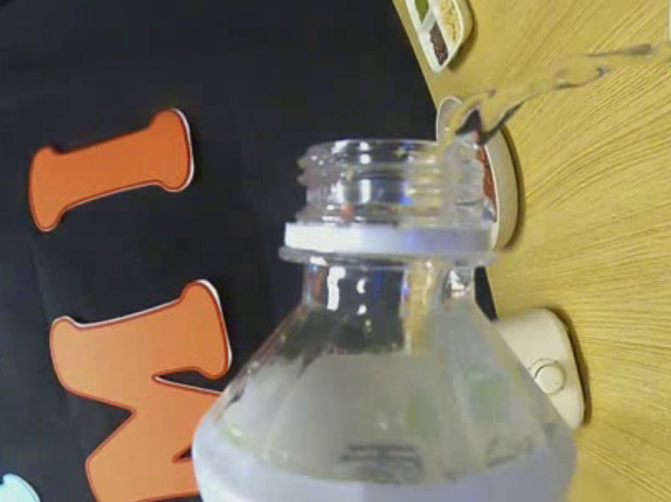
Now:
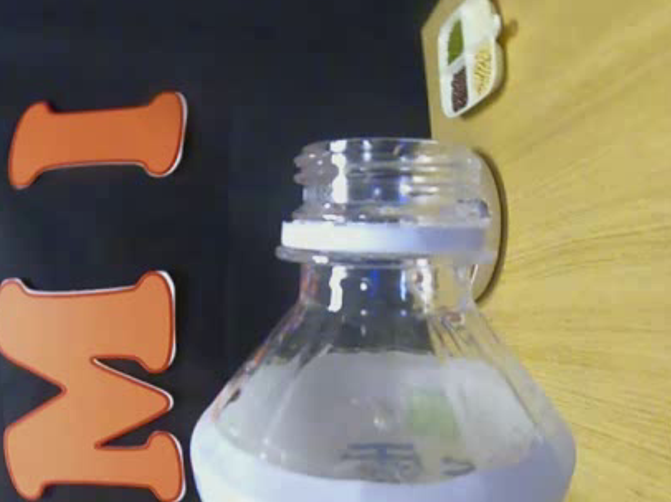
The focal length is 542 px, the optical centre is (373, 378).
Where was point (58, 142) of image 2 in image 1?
[72, 180]
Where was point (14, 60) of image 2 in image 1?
[7, 113]
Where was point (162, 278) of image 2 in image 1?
[204, 286]
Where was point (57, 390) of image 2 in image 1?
[126, 413]
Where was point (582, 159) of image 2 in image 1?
[562, 77]
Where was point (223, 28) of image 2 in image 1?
[199, 41]
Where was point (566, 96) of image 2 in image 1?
[528, 21]
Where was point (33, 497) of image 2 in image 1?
out of view
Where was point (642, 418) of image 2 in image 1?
out of view
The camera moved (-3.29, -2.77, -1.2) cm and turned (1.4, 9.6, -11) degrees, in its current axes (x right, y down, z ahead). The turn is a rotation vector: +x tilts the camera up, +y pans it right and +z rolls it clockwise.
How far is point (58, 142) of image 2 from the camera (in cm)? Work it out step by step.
In image 1: (72, 180)
Lens distortion: too large to triangulate
Estimated depth ≈ 64.5 cm
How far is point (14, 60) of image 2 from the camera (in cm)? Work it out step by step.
In image 1: (7, 113)
Lens distortion: too large to triangulate
Estimated depth ≈ 61.3 cm
